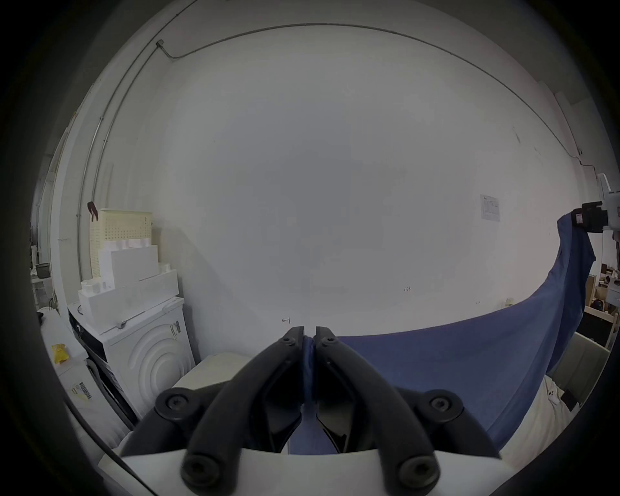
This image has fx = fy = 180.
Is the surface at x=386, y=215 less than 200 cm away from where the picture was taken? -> yes
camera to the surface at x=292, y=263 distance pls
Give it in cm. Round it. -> around 92 cm
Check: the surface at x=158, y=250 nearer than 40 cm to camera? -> no
